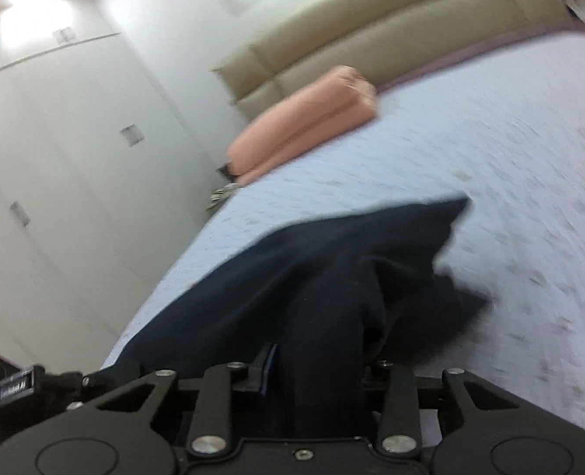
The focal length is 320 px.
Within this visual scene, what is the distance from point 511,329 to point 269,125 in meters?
1.159

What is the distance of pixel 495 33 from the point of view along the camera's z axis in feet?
3.596

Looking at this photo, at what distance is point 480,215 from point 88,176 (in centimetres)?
171.3

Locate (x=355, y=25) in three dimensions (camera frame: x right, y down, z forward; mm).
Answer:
(292, -1061, 1347)

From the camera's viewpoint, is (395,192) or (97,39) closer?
(395,192)

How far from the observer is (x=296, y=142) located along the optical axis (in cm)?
116.7

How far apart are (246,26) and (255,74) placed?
1.262ft

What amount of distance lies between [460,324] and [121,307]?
5.086 feet

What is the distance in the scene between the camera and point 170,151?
6.440 feet

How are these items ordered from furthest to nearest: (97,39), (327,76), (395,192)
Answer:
(97,39) > (327,76) > (395,192)

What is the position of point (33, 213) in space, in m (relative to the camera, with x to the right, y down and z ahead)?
(-1.174, -0.145, 1.135)

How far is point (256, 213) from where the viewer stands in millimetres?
820

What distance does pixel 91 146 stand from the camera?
1479mm

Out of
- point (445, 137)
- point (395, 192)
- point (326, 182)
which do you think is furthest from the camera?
point (326, 182)

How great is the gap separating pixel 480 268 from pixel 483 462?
253 millimetres

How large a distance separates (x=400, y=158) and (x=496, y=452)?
2.012ft

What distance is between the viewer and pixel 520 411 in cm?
5.5

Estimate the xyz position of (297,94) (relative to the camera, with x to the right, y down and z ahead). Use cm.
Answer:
(1.7, -56.6, 120.4)

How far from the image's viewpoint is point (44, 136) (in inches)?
48.74

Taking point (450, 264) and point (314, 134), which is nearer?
point (450, 264)

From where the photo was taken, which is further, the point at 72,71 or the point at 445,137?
the point at 72,71

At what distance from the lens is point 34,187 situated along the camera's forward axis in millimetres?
1162

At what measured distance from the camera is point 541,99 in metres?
0.478
